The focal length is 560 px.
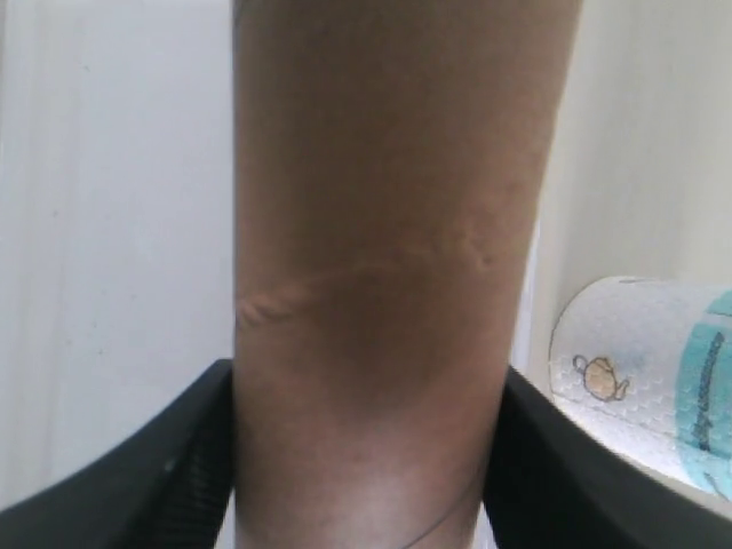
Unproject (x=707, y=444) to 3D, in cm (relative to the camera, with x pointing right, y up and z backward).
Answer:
(11.7, -6.6, -19.4)

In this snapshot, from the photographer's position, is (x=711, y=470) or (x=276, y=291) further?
(x=711, y=470)

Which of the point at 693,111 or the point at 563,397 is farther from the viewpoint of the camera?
the point at 693,111

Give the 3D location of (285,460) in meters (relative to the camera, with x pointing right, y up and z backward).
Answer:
(-0.013, -0.034, -0.093)

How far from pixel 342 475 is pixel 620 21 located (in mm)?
251

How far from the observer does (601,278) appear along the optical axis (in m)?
0.264

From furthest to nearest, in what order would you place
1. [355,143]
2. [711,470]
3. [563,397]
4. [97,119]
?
[563,397]
[711,470]
[97,119]
[355,143]

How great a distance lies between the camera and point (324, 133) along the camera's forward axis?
75mm

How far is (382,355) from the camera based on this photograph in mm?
85

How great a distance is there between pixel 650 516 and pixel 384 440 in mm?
38

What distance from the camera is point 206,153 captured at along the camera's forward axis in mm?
184

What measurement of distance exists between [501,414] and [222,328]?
114 mm

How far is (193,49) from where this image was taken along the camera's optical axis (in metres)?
0.180

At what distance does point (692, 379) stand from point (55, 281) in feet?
0.691

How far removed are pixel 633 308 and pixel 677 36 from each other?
0.142 meters

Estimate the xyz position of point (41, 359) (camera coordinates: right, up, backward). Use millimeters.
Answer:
(-95, -32, -167)

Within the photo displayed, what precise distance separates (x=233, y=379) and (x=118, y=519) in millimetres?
42

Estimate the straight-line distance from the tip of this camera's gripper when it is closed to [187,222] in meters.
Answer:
0.094

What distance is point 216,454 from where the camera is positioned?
9.6cm

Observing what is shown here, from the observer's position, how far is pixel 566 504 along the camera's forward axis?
0.073m

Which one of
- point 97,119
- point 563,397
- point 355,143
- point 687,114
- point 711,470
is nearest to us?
point 355,143

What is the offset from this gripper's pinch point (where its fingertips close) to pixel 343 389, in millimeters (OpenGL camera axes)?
(-3, 11, 34)

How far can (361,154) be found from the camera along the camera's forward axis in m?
0.076

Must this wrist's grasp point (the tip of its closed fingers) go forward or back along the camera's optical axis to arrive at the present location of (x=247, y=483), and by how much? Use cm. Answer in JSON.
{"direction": "back", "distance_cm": 2.0}

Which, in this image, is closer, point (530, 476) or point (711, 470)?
point (530, 476)

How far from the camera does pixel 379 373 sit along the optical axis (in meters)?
0.085

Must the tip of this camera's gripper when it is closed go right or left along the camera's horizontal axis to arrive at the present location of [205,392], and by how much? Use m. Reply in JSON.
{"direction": "left", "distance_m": 0.027}
